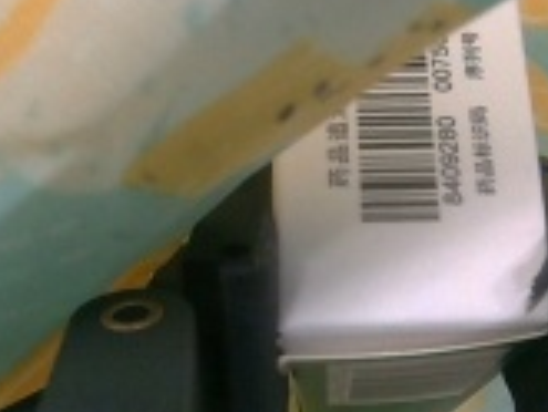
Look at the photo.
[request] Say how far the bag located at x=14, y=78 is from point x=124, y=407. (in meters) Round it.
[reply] Around 0.04 meters.
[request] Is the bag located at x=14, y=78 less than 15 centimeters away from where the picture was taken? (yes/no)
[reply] Yes.
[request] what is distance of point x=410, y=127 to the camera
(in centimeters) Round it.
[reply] Around 9 centimeters.
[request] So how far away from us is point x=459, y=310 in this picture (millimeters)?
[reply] Around 81 millimeters.
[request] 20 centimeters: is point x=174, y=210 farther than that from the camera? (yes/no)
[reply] No.
